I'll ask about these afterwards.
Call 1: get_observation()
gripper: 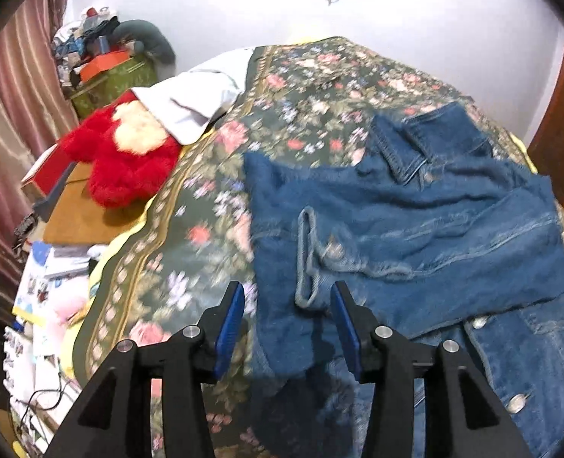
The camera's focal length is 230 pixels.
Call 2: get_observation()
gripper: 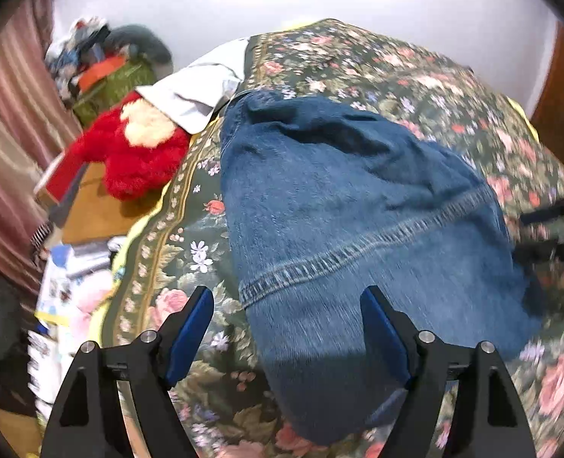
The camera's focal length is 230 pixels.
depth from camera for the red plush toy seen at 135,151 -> approximately 0.327 metres
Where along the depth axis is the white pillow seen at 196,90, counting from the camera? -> approximately 0.414 metres
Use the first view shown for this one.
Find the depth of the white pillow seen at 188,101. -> approximately 0.392 metres
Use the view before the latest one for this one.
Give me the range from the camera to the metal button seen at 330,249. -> approximately 0.196 metres
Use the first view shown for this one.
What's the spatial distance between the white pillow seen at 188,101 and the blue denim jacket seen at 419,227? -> approximately 0.459 metres
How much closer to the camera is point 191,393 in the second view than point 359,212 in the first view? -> 0.099 metres
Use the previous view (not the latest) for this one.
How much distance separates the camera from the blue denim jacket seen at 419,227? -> approximately 0.240 metres
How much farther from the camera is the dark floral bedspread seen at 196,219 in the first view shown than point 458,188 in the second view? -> 0.052 metres
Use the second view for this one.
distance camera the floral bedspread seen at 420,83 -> approximately 0.295 metres
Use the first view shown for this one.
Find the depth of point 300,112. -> approximately 0.334 metres
